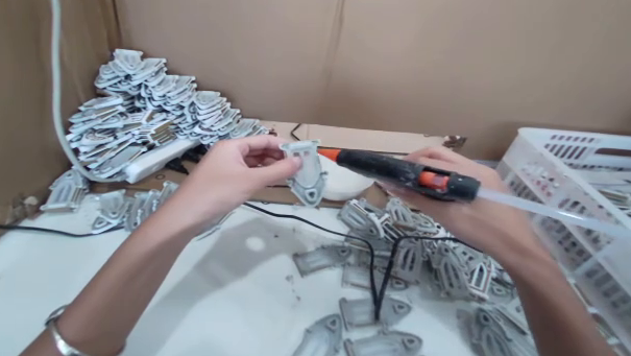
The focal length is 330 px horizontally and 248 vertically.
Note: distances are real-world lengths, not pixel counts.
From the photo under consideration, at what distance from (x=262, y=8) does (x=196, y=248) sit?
1.504ft

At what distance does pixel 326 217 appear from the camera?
1.775 feet

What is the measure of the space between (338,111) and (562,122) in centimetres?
41.3

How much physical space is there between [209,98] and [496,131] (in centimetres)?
54.1

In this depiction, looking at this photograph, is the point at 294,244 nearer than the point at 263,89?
Yes

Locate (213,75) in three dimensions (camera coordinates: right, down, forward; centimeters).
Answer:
(-18.1, -23.5, 53.1)

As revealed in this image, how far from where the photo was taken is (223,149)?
26.5cm

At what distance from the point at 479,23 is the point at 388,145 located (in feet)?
1.309

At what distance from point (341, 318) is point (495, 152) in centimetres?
50.5

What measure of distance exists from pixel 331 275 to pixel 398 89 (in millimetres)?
384

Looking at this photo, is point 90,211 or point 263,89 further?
point 263,89

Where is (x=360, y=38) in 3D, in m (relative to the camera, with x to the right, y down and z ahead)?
(0.074, -0.288, 0.466)

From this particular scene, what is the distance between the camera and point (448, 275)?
1.509ft

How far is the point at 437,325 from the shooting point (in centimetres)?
42.9

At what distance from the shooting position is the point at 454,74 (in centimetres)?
52.4

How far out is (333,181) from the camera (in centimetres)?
55.4

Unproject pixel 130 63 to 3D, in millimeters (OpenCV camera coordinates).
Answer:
(-281, -223, 442)

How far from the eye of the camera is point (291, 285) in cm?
45.0

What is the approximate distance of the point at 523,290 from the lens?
28.4 centimetres

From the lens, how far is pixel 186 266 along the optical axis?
447mm
